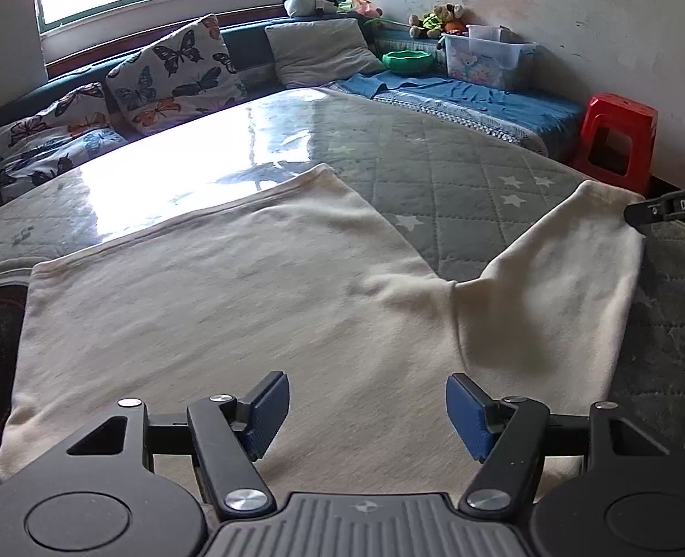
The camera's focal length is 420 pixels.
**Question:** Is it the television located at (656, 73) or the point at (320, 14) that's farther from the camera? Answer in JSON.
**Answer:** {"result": null}

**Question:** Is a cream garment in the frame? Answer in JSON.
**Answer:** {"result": true}

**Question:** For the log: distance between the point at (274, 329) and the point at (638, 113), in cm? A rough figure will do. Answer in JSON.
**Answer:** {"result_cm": 159}

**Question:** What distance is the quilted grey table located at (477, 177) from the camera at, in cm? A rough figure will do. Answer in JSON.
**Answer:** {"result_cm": 36}

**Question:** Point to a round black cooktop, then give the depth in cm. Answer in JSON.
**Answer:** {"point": null, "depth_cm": null}

